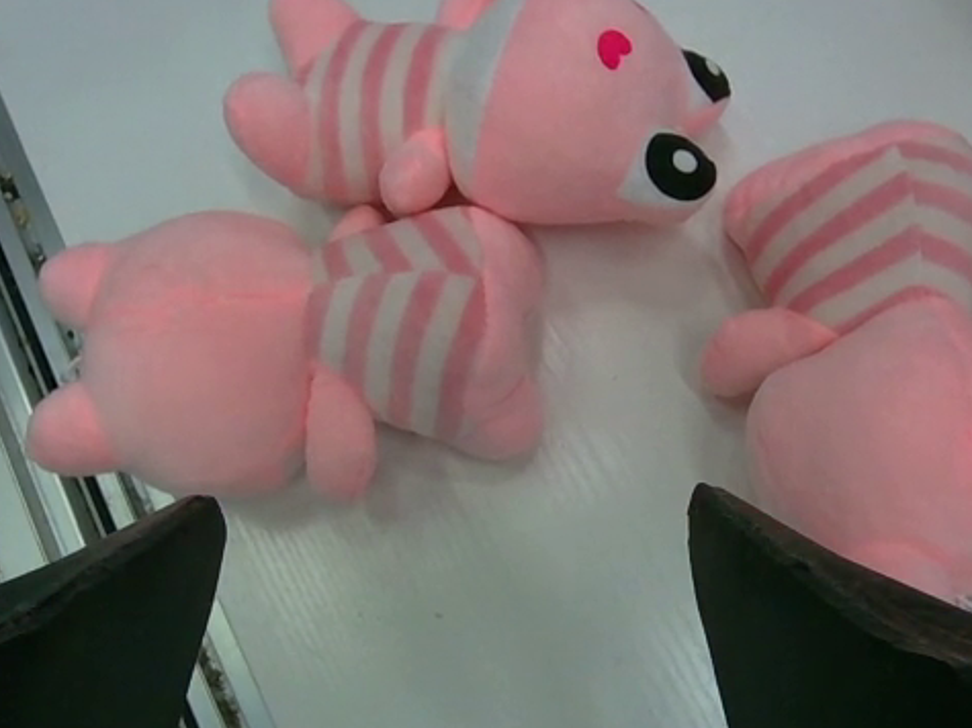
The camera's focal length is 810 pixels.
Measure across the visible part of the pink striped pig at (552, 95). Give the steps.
Physical size ≈ 19.6 cm
Edges: (241, 78), (723, 105)
Apparent size = √((723 - 241)² + (105 - 78)²) = 483 px
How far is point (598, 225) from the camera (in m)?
0.360
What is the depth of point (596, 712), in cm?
30.7
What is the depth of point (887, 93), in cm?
36.3
